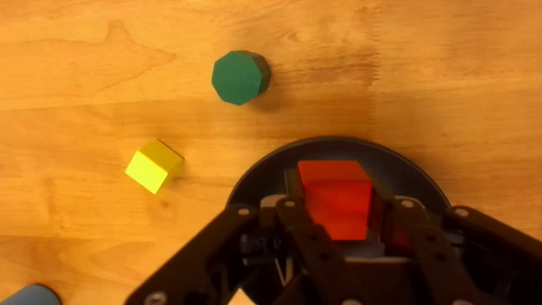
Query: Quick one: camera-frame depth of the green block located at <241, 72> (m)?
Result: About 0.226 m.
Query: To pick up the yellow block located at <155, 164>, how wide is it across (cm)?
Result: About 3.8 cm.
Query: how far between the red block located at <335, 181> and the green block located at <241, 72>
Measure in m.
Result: About 0.119 m.
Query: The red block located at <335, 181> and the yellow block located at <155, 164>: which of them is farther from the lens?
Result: The yellow block.
